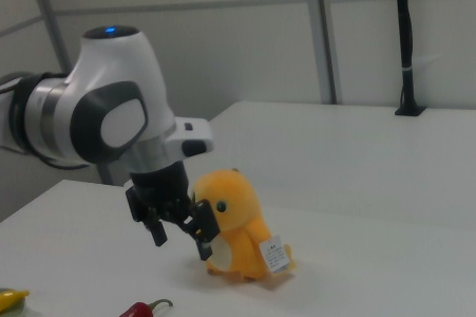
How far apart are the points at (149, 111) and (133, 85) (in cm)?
4.6
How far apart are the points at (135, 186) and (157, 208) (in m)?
0.056
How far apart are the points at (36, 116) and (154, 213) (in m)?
0.243
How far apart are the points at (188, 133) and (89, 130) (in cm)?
16.3
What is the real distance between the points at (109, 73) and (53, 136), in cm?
9.9
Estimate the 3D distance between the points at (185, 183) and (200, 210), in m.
0.047
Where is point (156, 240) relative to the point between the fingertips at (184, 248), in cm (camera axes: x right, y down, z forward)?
-4.5, -1.3, 0.6
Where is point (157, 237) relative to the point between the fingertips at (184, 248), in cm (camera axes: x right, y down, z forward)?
-4.3, -1.8, 0.7
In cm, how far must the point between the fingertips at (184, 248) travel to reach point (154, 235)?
5.1
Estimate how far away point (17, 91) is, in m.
0.763
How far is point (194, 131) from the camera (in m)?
0.874
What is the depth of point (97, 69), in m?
0.751
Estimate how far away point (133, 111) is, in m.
0.769
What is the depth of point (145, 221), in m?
0.987
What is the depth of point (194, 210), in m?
0.904
